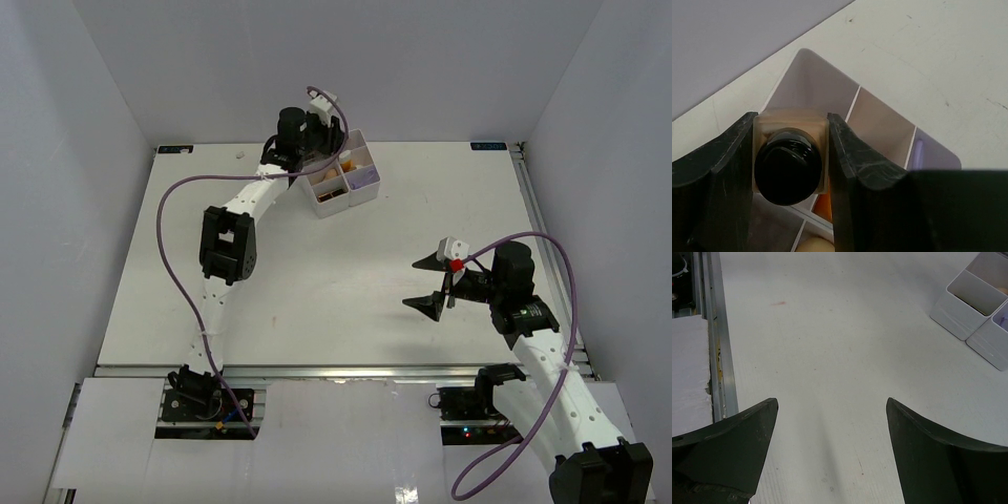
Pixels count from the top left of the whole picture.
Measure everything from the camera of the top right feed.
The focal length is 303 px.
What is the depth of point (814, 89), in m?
0.234
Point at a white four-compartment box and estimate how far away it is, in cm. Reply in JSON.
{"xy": [879, 122], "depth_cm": 23.8}
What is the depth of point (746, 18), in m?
0.287
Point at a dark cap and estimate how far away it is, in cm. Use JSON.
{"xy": [788, 160], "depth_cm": 11.2}
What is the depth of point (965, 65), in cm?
36.8
